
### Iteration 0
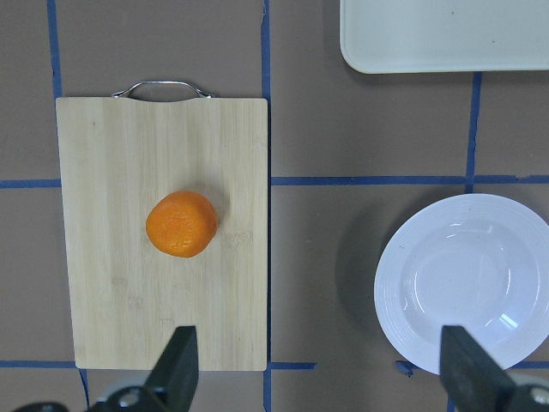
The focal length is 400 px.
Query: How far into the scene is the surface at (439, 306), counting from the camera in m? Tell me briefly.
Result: Maybe 0.496 m.

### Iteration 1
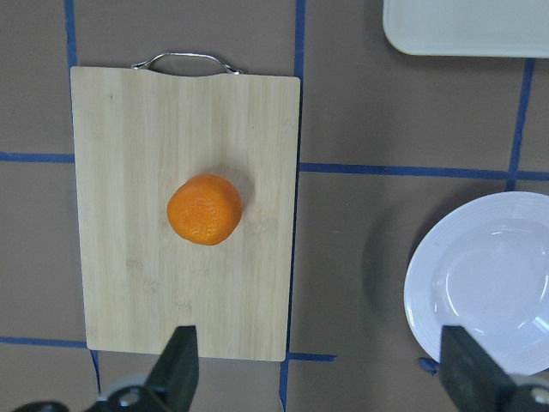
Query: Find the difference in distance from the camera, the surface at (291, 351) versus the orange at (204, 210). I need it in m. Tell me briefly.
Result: By about 0.118 m.
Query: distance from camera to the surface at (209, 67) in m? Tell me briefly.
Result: Estimated at 0.423 m.
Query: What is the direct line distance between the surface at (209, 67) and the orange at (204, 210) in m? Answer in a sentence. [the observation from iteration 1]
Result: That's roughly 0.157 m.
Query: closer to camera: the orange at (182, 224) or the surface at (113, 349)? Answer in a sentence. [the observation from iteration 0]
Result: Pretty sure it's the orange at (182, 224).
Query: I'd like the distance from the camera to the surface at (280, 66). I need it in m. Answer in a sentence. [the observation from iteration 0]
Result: It's about 0.456 m away.
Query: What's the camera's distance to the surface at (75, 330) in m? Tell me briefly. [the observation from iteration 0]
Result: 0.498 m.
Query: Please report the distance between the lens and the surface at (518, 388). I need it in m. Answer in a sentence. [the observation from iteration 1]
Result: It's about 0.111 m away.
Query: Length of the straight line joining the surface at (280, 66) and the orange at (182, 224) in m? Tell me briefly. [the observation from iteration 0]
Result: Somewhere around 0.211 m.
